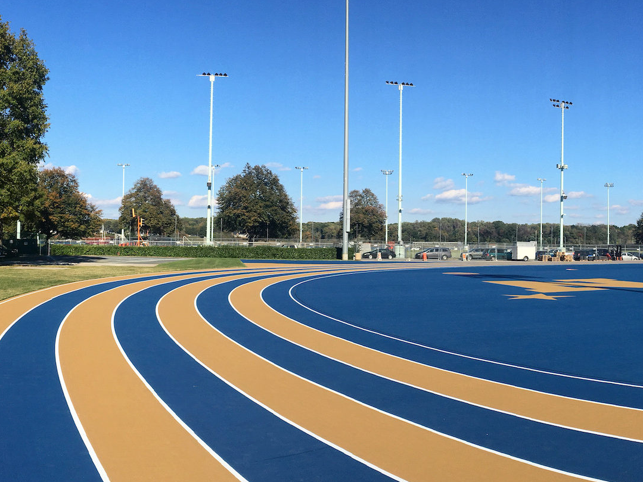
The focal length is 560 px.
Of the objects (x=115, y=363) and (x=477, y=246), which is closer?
(x=115, y=363)

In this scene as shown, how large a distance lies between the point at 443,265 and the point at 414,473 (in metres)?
39.7

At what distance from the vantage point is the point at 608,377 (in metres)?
9.22

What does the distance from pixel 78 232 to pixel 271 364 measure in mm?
75431

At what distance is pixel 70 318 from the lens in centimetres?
1468

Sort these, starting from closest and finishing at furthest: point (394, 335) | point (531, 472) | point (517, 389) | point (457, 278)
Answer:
1. point (531, 472)
2. point (517, 389)
3. point (394, 335)
4. point (457, 278)

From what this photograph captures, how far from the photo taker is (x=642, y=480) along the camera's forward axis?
206 inches

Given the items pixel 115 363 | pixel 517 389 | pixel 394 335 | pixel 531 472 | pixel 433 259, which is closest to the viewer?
pixel 531 472

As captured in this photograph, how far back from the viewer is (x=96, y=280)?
969 inches

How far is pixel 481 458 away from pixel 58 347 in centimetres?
893

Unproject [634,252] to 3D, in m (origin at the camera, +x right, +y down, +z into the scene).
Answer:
(39.28, 1.46, 69.22)

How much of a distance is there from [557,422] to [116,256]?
4834cm

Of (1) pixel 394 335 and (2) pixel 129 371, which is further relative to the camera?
(1) pixel 394 335

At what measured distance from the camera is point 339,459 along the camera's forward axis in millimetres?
5827

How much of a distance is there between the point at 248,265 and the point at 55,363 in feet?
94.7

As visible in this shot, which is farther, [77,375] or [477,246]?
[477,246]

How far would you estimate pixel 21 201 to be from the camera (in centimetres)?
3369

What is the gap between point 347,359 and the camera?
10.4 meters

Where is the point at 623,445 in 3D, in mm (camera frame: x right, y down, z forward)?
(3378, 2287, 6162)

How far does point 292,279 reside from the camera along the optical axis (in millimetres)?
28613

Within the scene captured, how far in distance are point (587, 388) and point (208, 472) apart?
5.97 metres

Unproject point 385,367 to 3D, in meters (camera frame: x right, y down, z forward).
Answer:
(1.13, 2.23, 9.81)

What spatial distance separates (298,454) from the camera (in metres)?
5.97
